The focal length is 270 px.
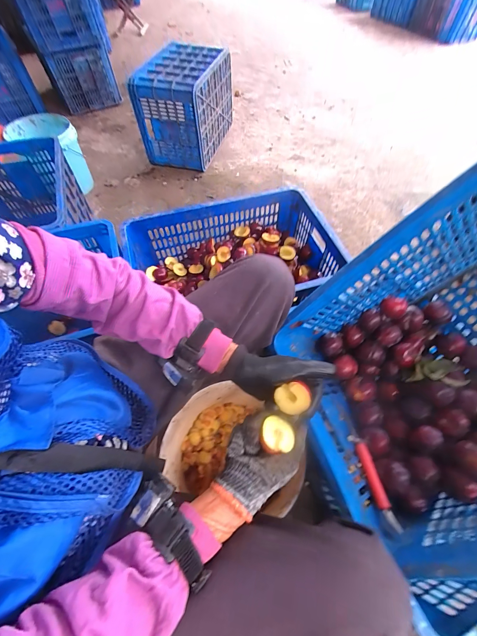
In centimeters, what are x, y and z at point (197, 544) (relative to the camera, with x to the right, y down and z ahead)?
(-4.1, 23.2, 27.8)

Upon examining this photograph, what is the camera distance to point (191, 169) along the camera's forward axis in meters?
1.39

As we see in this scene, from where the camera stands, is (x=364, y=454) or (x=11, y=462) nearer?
(x=11, y=462)

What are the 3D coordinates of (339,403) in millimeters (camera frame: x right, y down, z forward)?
(201, 169, 530)

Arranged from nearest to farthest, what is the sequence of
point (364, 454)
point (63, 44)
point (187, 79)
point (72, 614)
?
point (72, 614), point (364, 454), point (187, 79), point (63, 44)

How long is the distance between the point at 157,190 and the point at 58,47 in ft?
3.48

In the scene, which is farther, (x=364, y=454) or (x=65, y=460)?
(x=364, y=454)

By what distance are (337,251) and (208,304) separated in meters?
0.45

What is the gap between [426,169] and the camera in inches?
48.87

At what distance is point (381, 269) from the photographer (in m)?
0.45

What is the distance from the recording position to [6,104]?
1574 millimetres

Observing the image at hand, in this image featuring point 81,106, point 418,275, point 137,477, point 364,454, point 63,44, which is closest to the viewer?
point 137,477

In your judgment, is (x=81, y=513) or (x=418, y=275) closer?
(x=81, y=513)

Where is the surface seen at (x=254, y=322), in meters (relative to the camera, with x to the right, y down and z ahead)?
(0.026, 0.007, 0.425)

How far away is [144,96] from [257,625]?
1.59 meters

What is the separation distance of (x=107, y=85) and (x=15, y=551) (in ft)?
7.45

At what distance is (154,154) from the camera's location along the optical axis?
1.36m

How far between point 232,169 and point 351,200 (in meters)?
0.64

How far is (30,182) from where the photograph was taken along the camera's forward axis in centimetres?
106.6

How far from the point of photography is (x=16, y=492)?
0.844 ft

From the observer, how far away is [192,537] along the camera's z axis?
0.912ft

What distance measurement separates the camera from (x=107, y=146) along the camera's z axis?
155.9 cm

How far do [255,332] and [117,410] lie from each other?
224 mm
